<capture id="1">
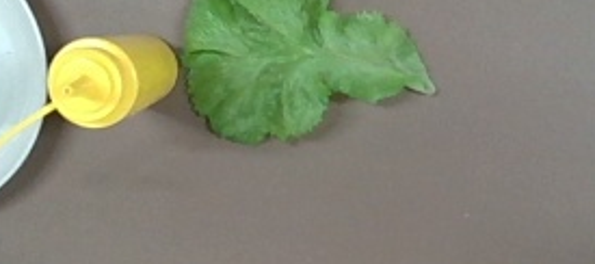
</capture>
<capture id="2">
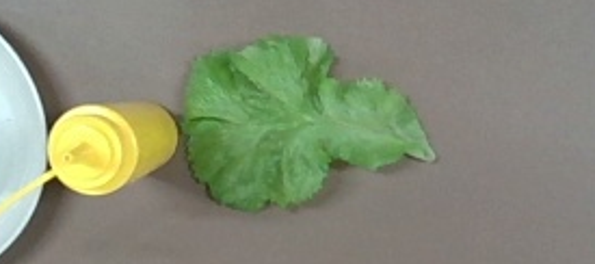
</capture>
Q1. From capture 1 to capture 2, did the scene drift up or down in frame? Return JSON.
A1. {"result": "down"}

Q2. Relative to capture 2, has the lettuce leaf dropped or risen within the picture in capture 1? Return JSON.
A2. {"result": "risen"}

